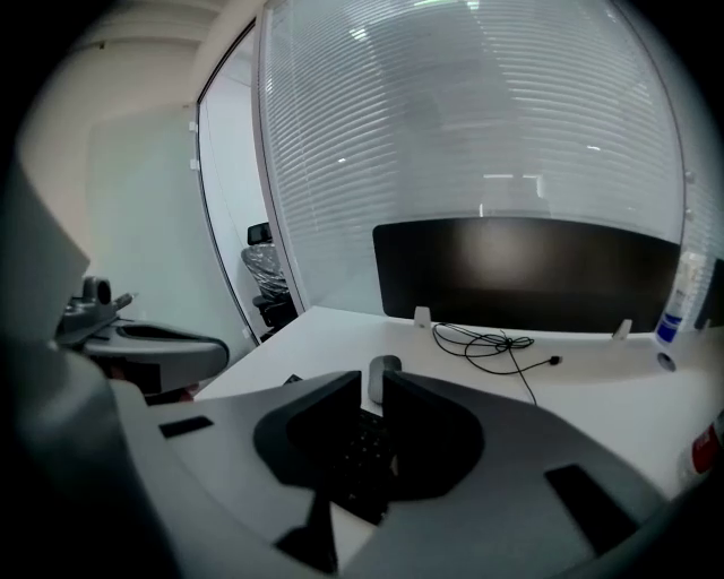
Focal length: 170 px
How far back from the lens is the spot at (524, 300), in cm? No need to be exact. 27
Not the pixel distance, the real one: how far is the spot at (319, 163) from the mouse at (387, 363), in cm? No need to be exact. 53
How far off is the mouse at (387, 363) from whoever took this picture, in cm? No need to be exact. 31
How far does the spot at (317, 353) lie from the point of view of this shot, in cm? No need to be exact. 39
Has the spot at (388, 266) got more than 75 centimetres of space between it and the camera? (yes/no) No.
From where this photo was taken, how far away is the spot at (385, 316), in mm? 485
